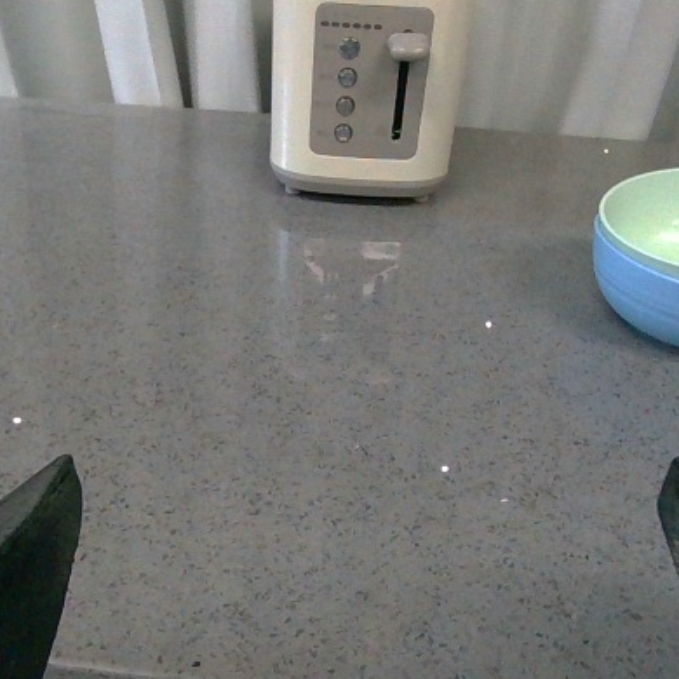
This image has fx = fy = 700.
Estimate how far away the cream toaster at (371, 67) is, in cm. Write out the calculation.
Real size ~ 14.8 cm
Edge pixels: (272, 62), (463, 73)
Apparent size = sqrt((463 - 272)**2 + (73 - 62)**2) = 191 px
Depth = focal length * real size / apparent size = 700 * 14.8 / 191 = 54.2 cm
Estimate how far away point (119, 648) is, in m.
0.242
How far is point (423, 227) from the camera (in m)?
0.562
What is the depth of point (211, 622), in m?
0.252
